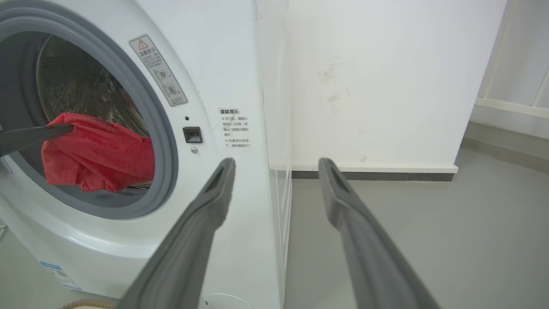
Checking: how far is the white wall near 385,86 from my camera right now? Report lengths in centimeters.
75.5 cm.

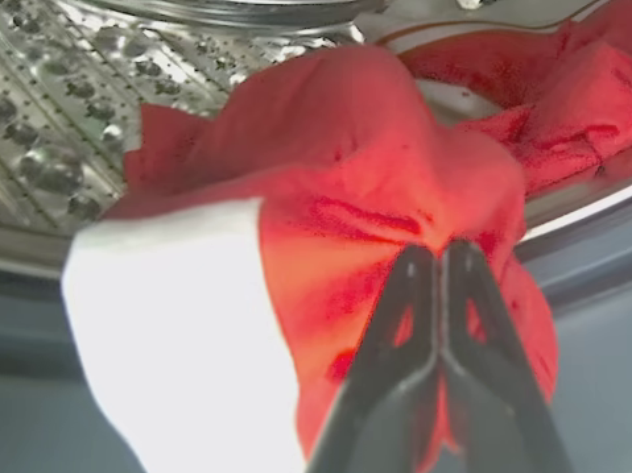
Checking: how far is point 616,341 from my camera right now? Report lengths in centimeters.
17.7 cm.

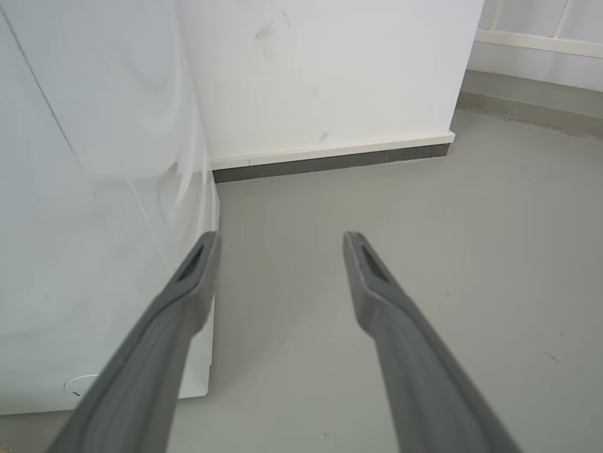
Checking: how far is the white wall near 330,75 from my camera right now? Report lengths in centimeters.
75.0 cm.

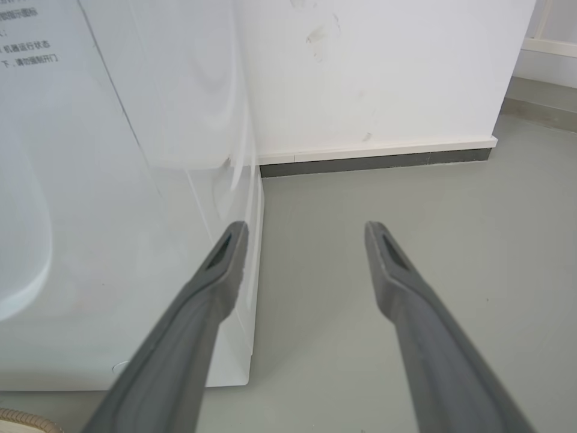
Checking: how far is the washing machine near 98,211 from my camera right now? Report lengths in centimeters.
21.5 cm.

